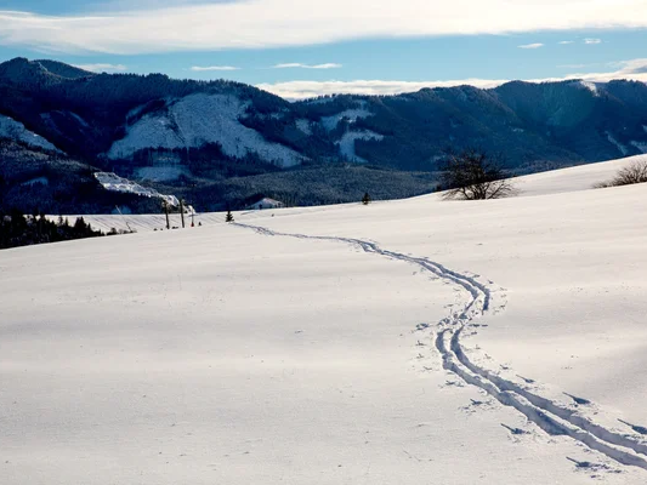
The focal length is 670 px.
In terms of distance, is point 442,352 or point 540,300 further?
point 540,300

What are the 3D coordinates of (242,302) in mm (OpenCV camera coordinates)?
(-1927, 1424, 15817)

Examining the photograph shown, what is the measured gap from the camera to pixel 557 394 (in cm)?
850

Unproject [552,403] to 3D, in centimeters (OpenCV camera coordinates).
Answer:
(284, 199, 822)

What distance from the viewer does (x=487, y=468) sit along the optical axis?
692cm

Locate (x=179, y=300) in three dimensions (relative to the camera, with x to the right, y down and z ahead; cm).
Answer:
(-362, 144, 1673)

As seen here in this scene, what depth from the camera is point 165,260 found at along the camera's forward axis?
2526cm

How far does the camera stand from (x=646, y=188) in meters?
33.2

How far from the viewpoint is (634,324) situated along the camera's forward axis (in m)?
11.2

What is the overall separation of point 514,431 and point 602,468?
1.19m

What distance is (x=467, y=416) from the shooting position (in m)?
8.21

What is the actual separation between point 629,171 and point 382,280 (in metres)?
45.8

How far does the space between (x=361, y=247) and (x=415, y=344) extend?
38.8 ft

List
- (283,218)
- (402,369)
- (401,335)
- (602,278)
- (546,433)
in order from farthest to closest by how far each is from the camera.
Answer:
(283,218) > (602,278) > (401,335) > (402,369) > (546,433)

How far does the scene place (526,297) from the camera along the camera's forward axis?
1379 centimetres

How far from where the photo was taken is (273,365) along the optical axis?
10.9 meters

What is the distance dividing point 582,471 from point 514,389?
7.25 ft

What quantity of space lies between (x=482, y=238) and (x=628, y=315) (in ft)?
36.1

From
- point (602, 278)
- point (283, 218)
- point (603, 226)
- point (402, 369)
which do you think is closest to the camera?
point (402, 369)

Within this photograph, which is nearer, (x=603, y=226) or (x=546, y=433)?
(x=546, y=433)

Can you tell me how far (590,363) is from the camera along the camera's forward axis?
9624 mm

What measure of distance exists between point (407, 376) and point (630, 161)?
6909 cm
